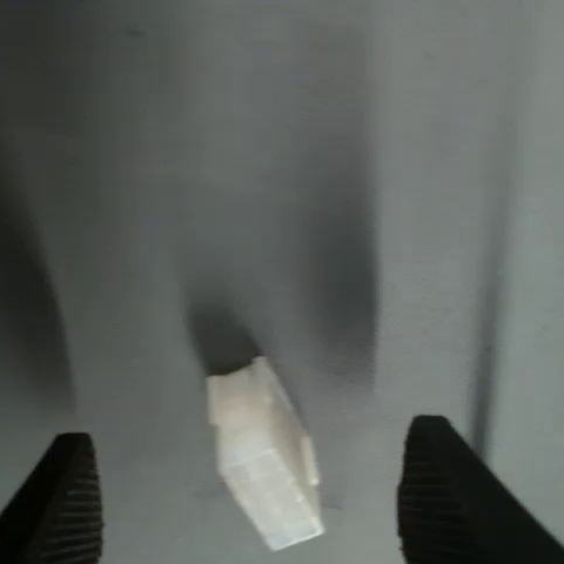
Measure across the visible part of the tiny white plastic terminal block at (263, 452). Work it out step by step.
Physical size ≈ 3.1 cm
Opposite edges: (232, 374), (300, 541)
Size in the image = √((300 - 232)² + (541 - 374)²) = 180 px
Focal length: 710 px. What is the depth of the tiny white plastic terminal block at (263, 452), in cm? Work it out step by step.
Depth = focal length · physical size / size in the image = 710 · 3.1 / 180 = 12.2 cm
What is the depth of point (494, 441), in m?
0.149
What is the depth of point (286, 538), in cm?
12.5
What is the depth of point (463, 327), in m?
0.135
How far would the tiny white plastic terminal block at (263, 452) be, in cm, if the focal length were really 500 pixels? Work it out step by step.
Depth = focal length · physical size / size in the image = 500 · 3.1 / 180 = 8.6 cm
